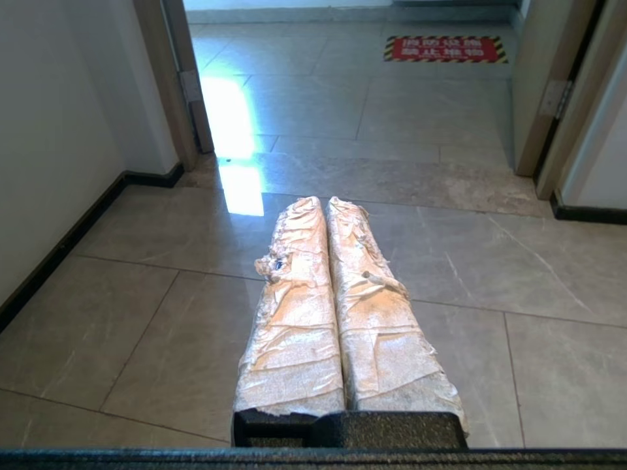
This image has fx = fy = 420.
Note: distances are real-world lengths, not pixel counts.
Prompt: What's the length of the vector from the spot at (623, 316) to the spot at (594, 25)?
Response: 69.2 centimeters

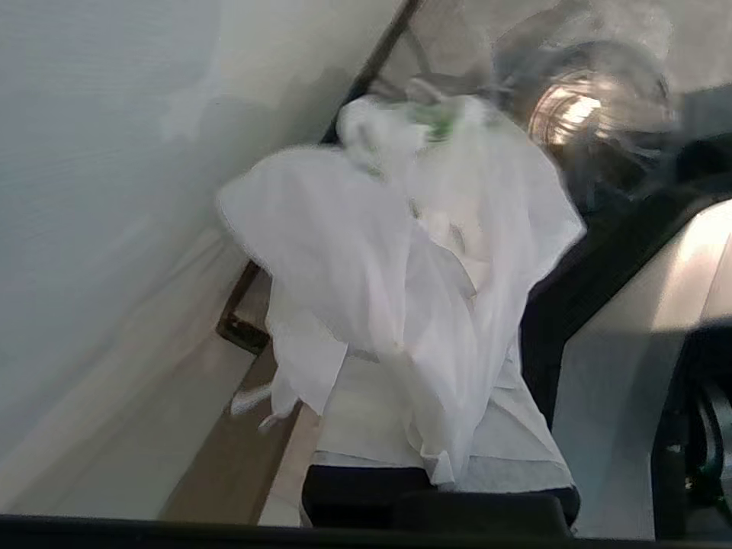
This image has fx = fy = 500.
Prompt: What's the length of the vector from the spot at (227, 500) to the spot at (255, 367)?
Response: 19.6 centimeters

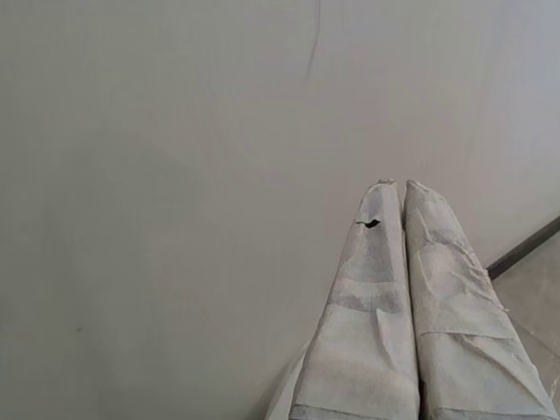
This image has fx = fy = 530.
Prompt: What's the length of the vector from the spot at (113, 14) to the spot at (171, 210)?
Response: 17.3 centimeters

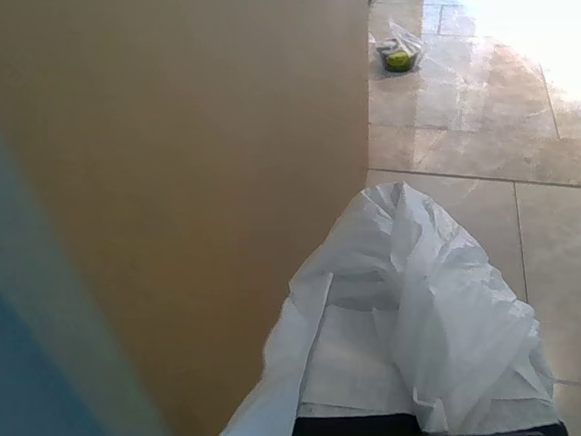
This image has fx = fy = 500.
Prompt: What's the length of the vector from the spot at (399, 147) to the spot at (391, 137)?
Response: 6.4 centimeters

